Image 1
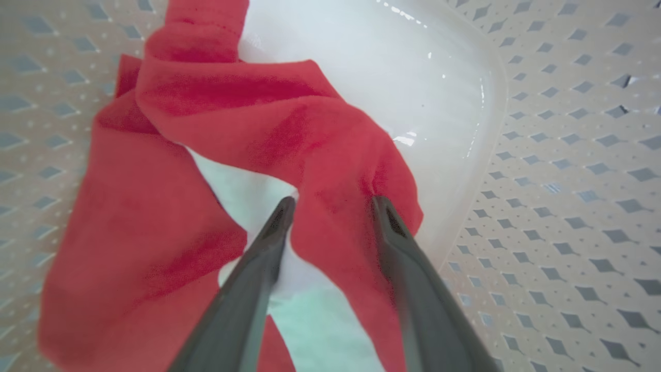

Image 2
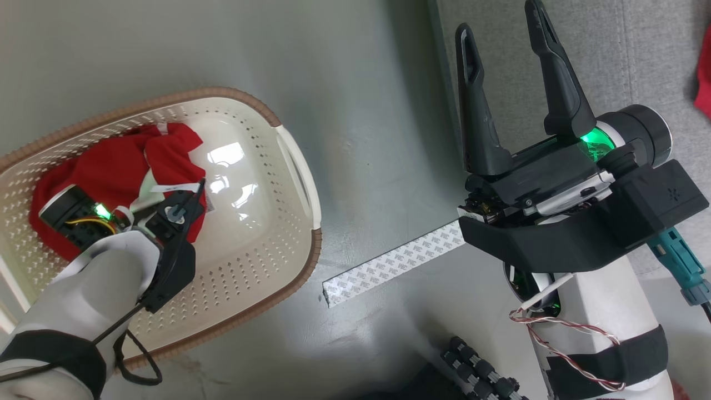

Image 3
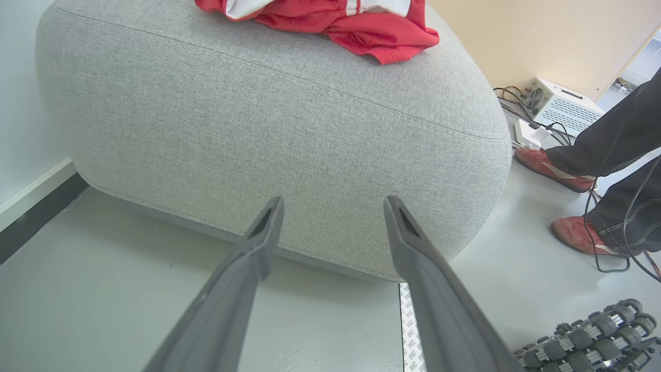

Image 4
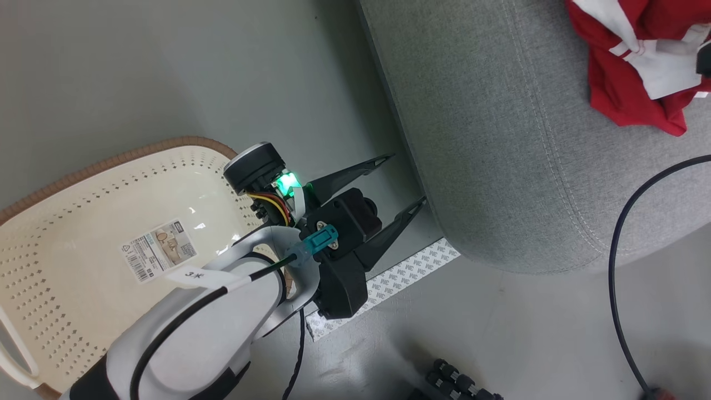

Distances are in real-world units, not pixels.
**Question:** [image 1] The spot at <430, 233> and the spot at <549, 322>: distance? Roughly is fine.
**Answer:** The distance is about 7 centimetres.

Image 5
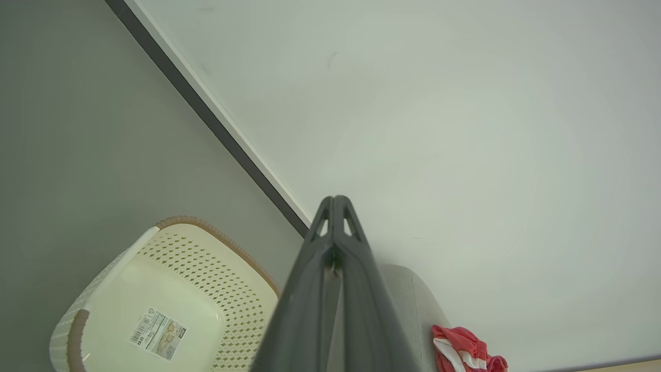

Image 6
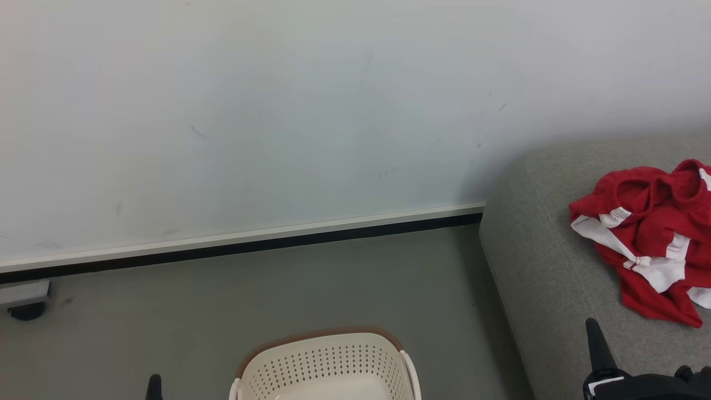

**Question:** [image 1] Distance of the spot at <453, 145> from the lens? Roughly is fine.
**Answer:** It's 15 centimetres away.

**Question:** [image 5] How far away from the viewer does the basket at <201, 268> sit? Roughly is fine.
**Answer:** Somewhere near 46 centimetres.

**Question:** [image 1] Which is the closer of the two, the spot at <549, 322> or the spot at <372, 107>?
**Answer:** The spot at <549, 322>, by the look of it.

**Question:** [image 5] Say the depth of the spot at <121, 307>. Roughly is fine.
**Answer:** Roughly 38 centimetres.

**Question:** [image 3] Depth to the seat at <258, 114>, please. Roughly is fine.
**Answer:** Roughly 23 centimetres.

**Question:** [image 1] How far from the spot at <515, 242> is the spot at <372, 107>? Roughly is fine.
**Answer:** Close to 10 centimetres.

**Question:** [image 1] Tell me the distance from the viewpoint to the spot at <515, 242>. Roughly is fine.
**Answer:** About 12 centimetres.

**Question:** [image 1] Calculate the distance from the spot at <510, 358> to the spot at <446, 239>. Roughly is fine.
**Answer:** Around 7 centimetres, point to point.

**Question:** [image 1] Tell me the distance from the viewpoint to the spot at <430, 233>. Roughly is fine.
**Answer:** That's 16 centimetres.

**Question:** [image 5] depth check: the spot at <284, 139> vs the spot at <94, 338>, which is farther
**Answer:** Probably the spot at <284, 139>.

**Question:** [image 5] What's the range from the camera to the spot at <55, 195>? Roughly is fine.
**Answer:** I'd say 36 centimetres.

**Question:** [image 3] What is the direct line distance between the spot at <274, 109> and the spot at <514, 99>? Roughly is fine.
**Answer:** They're about 153 centimetres apart.

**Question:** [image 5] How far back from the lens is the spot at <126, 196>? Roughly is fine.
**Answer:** Roughly 45 centimetres.

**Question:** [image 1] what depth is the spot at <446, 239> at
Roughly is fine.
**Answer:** Roughly 15 centimetres.

